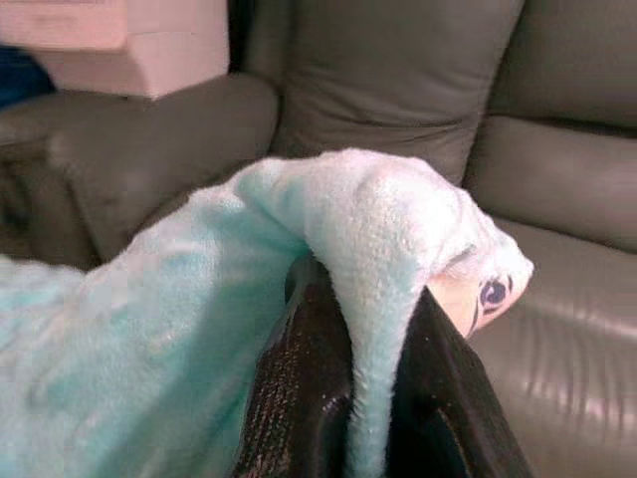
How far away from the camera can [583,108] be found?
3.074 ft

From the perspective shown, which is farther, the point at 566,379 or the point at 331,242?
the point at 566,379

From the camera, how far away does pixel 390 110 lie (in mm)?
1015

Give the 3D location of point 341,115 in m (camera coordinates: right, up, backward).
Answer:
(0.052, 0.304, -1.052)

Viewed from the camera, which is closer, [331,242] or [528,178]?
[331,242]

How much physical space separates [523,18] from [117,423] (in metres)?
1.117

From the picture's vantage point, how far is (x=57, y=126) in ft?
2.855

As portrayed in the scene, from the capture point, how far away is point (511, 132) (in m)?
1.010

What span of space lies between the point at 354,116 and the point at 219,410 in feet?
3.322

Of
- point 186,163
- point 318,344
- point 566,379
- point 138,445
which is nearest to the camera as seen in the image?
point 318,344

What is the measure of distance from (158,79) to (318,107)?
39.3cm

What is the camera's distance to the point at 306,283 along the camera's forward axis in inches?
2.92

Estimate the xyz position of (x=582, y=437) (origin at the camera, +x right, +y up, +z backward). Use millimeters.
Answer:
(371, -291, -583)

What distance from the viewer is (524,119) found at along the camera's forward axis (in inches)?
39.62

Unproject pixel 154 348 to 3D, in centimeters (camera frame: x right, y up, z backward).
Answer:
(-4.2, -2.9, -10.1)

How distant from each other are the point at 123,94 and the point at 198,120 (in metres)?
0.199

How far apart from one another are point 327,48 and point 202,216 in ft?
3.328

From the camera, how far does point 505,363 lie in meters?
0.641

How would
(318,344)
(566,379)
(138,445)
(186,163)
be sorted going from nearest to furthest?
(318,344), (138,445), (566,379), (186,163)

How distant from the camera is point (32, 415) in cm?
10.1

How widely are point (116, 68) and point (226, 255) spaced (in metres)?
0.993

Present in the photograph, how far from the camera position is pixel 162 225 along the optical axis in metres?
0.132
